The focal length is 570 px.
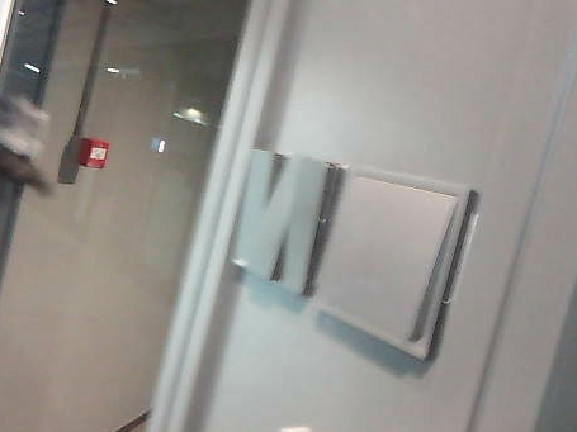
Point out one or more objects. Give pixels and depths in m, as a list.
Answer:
- switch plate (354, 252): 0.316 m

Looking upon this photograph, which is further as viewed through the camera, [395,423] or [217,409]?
[217,409]

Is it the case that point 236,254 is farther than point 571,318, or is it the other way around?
point 236,254

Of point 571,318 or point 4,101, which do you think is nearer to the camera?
point 571,318

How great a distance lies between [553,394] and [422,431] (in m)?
0.067

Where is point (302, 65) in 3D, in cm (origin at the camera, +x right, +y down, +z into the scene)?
(1.0, -10.3, 39.8)

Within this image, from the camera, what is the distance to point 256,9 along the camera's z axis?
430mm

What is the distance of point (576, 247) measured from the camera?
22.0 cm

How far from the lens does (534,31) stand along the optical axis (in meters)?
0.257

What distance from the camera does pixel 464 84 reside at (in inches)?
11.23

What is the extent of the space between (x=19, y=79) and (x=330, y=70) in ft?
3.594

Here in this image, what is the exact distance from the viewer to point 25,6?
49.16 inches

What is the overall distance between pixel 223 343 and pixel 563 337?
0.814 ft

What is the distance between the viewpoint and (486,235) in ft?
0.834

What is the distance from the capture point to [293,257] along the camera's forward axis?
0.359 metres

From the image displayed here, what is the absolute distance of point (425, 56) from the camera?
1.021ft

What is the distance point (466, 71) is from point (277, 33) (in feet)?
0.556

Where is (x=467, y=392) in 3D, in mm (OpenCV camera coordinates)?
(79, 78, 248)
